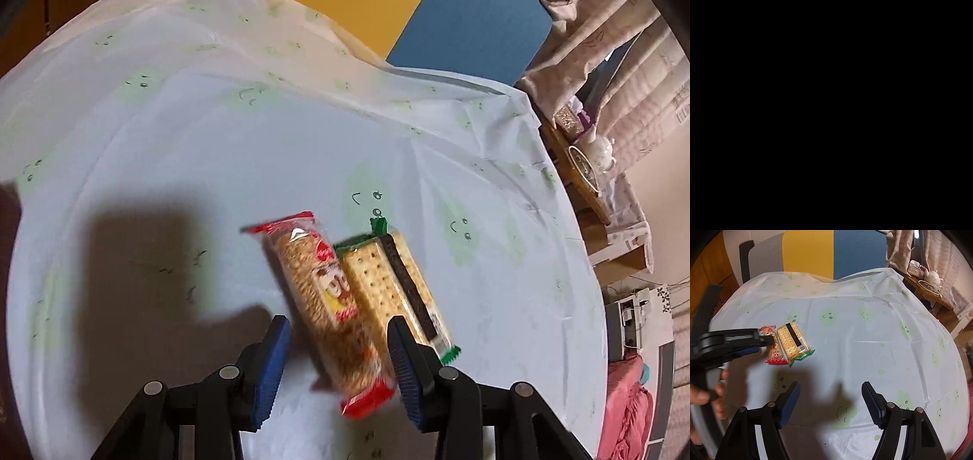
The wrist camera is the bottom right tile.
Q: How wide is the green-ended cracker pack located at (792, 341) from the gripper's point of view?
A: 5.0 cm
